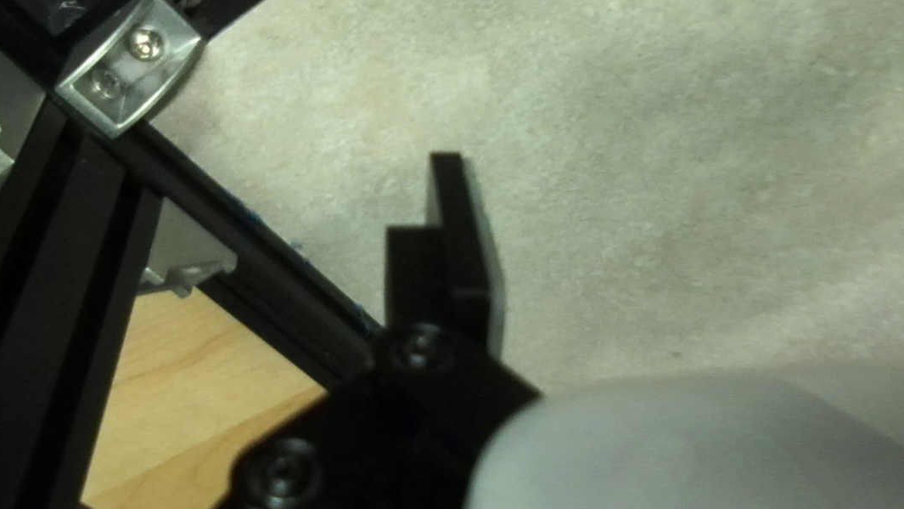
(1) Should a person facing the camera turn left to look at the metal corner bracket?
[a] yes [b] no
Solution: b
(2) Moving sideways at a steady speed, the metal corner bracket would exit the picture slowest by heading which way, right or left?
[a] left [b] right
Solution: b
